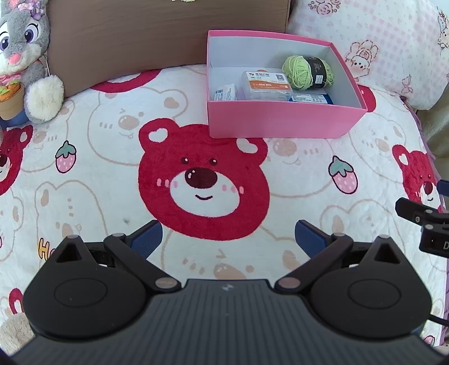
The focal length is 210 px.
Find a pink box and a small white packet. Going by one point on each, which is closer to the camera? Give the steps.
Pink box: pixel (281, 122), depth: about 33.9 cm
Small white packet: pixel (224, 93), depth: about 38.8 cm
Comparison: 33.9 < 38.8
Answer: pink box
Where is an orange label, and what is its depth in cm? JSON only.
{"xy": [267, 86], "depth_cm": 34.9}
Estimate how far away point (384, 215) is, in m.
0.331
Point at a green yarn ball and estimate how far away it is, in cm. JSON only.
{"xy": [307, 72], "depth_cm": 38.1}
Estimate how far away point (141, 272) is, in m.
0.065
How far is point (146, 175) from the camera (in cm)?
34.9
